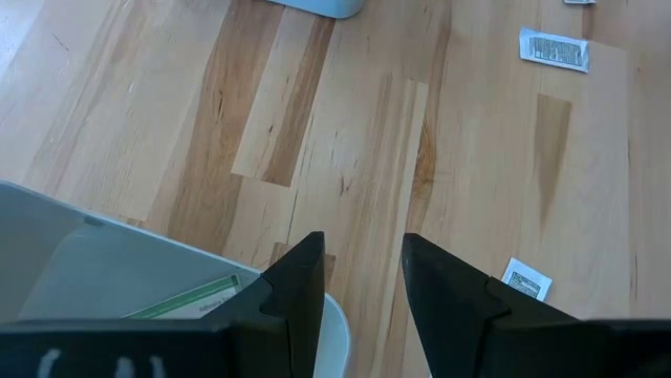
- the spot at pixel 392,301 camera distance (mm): 234
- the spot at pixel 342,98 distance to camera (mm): 269
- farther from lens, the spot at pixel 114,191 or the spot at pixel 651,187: spot at pixel 651,187
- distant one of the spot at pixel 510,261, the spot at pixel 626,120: spot at pixel 626,120
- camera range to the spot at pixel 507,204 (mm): 260
